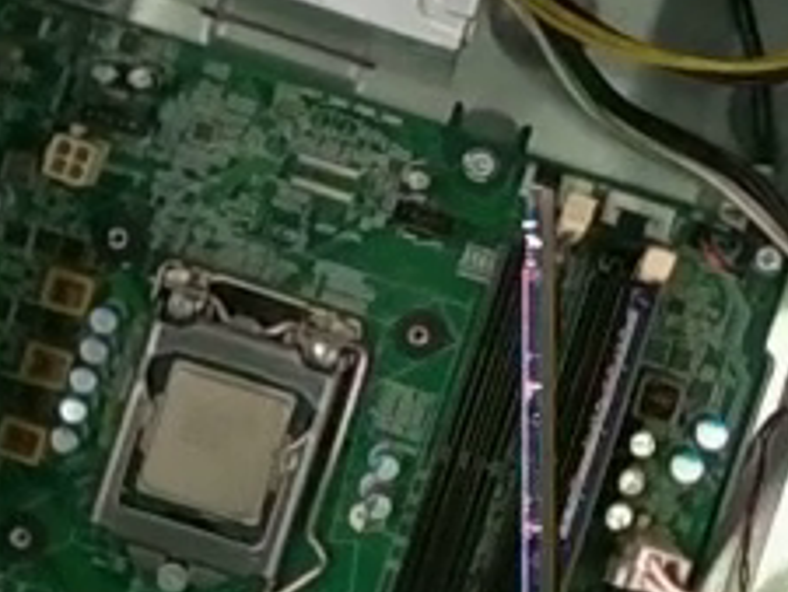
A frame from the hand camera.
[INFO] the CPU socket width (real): 5.0cm.
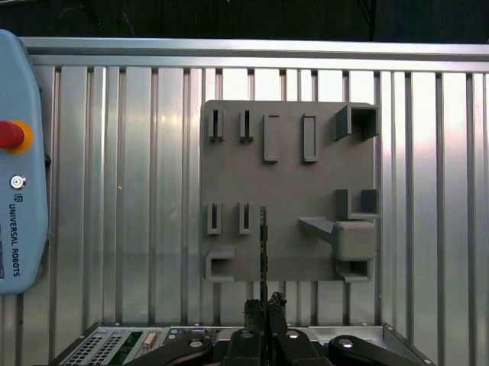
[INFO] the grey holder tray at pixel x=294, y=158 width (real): 20.0cm.
